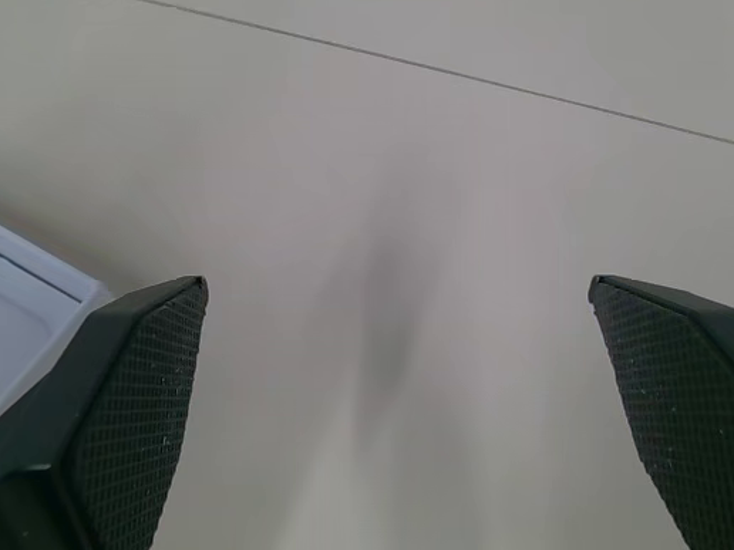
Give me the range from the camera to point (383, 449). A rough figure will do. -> 6 in
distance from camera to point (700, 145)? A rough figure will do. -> 8 in
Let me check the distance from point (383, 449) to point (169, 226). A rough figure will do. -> 4 in
